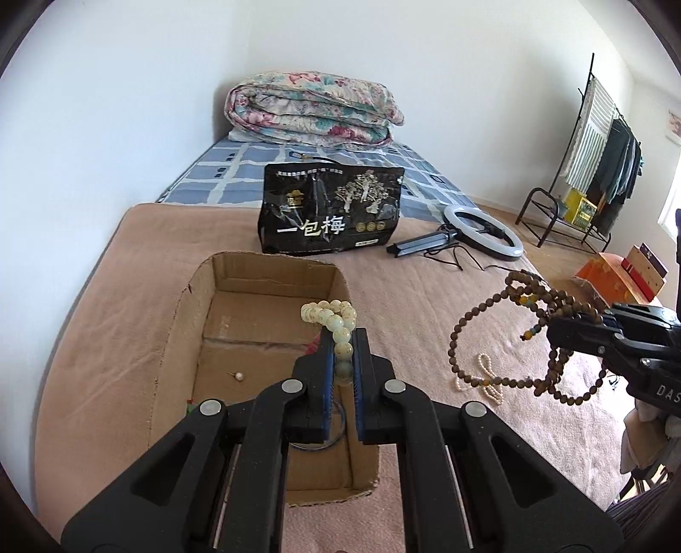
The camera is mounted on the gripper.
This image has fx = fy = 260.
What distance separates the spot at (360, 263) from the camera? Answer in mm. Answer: 438
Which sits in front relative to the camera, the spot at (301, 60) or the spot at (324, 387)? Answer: spot at (324, 387)
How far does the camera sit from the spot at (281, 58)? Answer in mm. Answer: 1072
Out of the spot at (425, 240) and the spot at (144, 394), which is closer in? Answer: spot at (144, 394)
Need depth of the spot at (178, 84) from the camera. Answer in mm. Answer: 464
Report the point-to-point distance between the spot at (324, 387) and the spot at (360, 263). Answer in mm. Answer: 365
